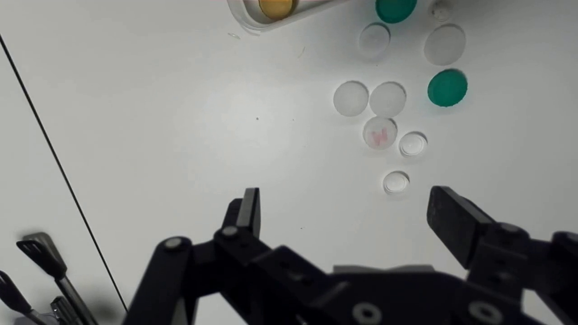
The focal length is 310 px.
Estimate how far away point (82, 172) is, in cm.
44.3
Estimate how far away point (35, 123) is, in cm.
41.9
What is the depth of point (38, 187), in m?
0.46
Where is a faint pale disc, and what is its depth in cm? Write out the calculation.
Position in the image: (444, 48)
Edges: (425, 45), (465, 45)
Span in the image = 465 − 425 = 40 px
Real span ≈ 4.1 cm
Depth = focal length × real span / span in the image = 310 × 4.1 / 40 = 31.8 cm
